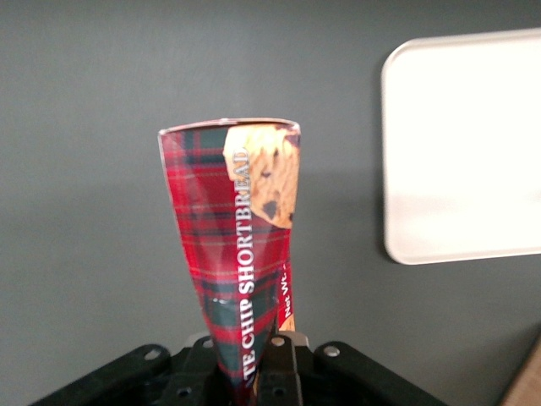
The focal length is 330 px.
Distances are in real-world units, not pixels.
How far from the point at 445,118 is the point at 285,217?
0.36m

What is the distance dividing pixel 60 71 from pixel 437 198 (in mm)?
470

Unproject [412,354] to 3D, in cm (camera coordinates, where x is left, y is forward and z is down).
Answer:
(-19.6, 45.6, 20.6)

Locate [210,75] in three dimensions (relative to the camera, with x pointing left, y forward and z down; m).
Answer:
(0.072, 0.373, -0.150)

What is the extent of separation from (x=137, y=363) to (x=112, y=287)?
0.37 metres

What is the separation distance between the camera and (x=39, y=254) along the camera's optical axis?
417 millimetres

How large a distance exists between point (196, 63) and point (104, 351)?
39.8 centimetres

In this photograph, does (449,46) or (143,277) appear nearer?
(449,46)

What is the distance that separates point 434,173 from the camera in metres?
0.40

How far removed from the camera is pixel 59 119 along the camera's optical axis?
38.1 cm

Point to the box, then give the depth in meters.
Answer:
[241,245], 0.095 meters

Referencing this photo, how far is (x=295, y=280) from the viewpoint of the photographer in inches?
16.93

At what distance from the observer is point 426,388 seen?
0.47 metres

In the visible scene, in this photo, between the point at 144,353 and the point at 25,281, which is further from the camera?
the point at 25,281

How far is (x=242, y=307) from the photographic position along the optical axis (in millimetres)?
97

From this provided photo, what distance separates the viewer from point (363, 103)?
0.38 m

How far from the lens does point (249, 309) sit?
98 millimetres

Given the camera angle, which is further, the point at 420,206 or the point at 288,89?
the point at 420,206
